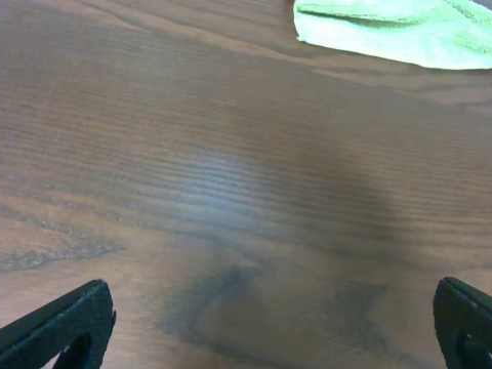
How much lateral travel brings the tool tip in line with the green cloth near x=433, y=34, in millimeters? Lining my fingers up with the green cloth takes a sideways move of 168 millimeters to the right.
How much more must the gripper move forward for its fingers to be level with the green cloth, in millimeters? The green cloth lies ahead of the gripper tips, along the gripper axis, by 302 millimeters.
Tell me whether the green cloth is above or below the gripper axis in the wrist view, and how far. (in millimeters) In the gripper frame, the vertical correction needed to align with the green cloth is 69 millimeters up.
